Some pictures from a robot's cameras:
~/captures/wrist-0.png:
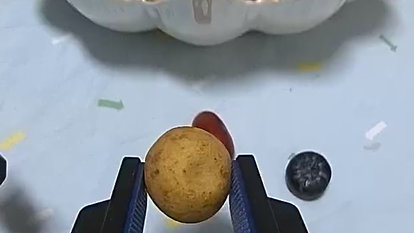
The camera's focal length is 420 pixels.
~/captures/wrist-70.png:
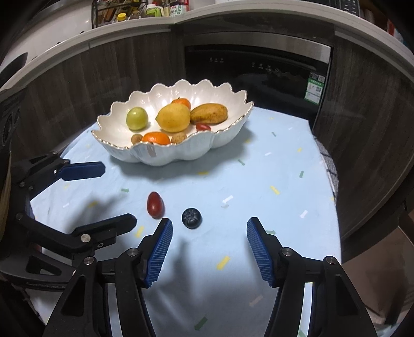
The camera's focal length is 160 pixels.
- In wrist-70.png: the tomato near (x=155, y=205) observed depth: 169 millimeters.
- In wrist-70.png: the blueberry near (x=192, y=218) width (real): 23 millimeters.
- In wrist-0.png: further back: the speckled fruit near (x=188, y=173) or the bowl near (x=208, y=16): The bowl.
